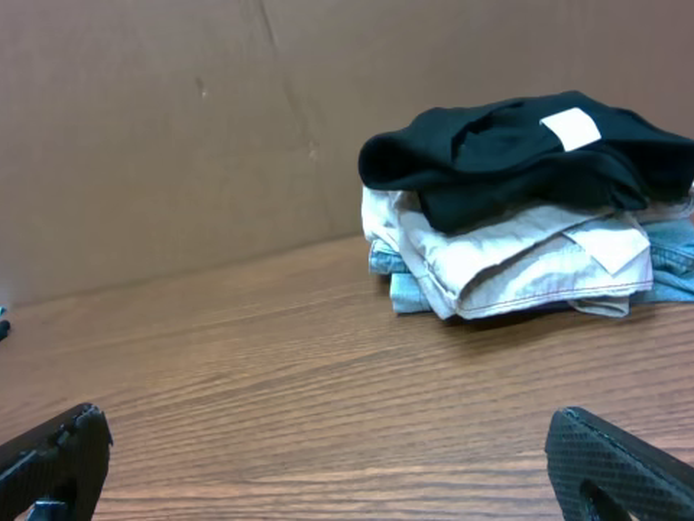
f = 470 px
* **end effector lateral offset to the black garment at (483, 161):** 11.2 cm to the right
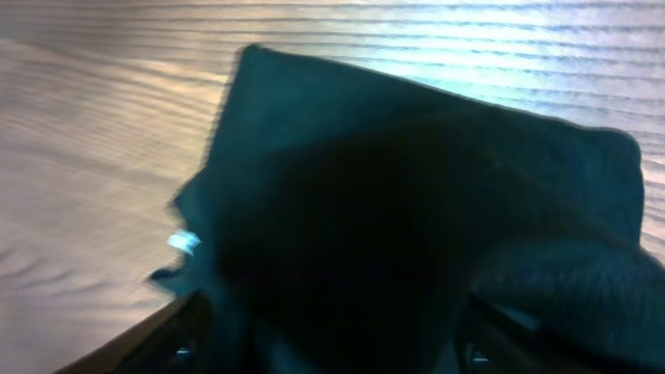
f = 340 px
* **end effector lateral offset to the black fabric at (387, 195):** 3.1 cm to the right
